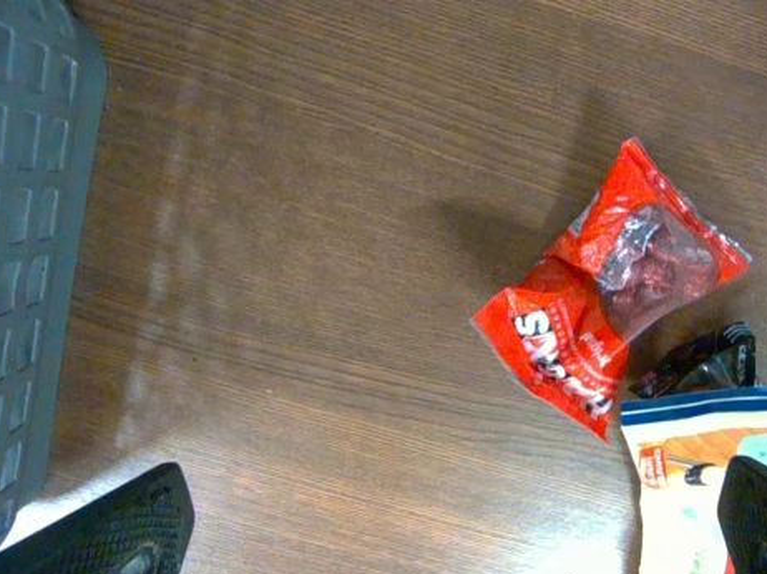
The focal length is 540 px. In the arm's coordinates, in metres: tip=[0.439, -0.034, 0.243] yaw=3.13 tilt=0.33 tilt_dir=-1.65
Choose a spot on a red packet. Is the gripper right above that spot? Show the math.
Red packet: at (625, 284)
Going straight down, the gripper lands at: (448, 303)
Offset right in the image: about 0.102 m
Offset up in the image: about 0.016 m
Image right, in the arm's axes = (cos(yaw), sin(yaw)) = (cos(3.13), sin(3.13)) = (-1.000, 0.012)
Image up, in the arm's axes = (-sin(yaw), cos(yaw)) = (-0.012, -1.000)
Move = offset right * image right + offset up * image up = 0.102 * (-1.000, 0.012) + 0.016 * (-0.012, -1.000) = (-0.102, -0.015) m
Goal = tip + move = (0.439, -0.034) + (-0.102, -0.015) = (0.337, -0.049) m
Distance to move = sqrt((-0.102)^2 + (-0.015)^2) = 0.103 m
Lined up (within 0.02 m)? 0.103 >= 0.02, so no
